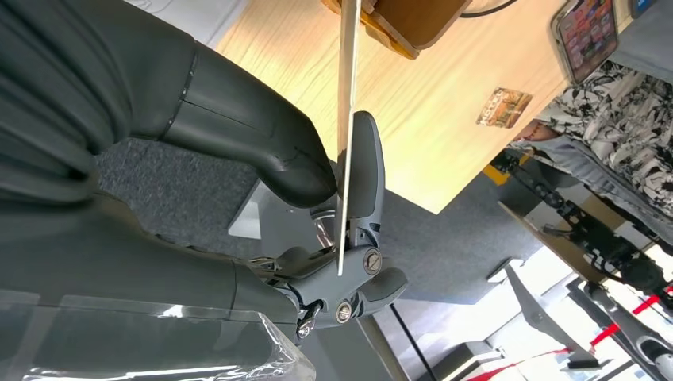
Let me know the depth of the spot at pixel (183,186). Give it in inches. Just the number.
49.0
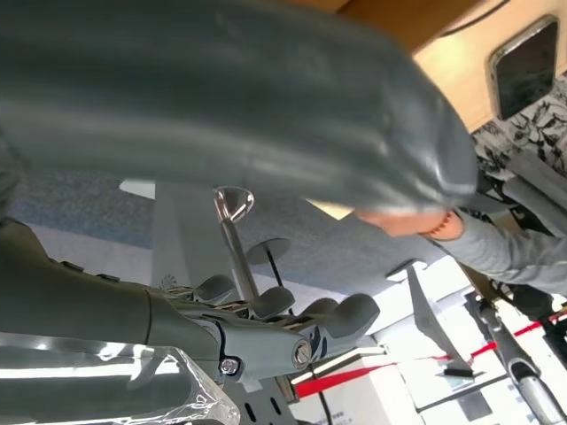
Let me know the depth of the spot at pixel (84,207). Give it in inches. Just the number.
60.7
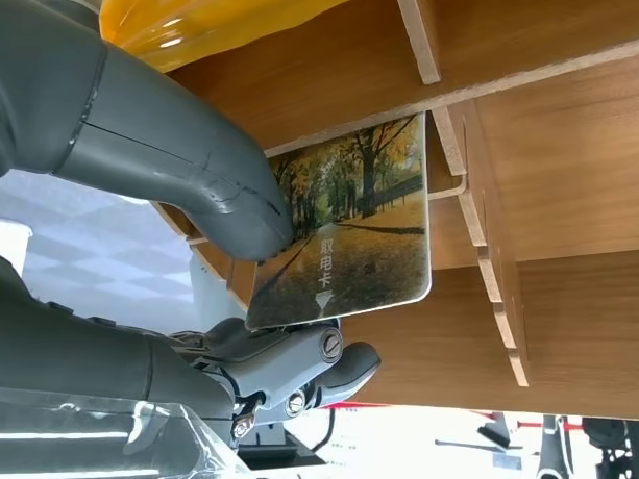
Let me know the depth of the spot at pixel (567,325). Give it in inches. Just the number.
7.7
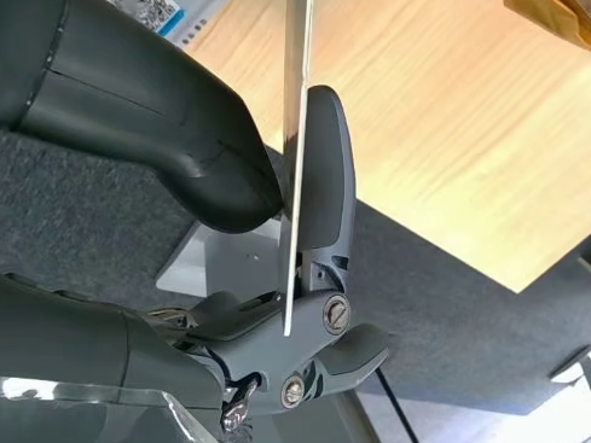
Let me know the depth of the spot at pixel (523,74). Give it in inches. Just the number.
12.9
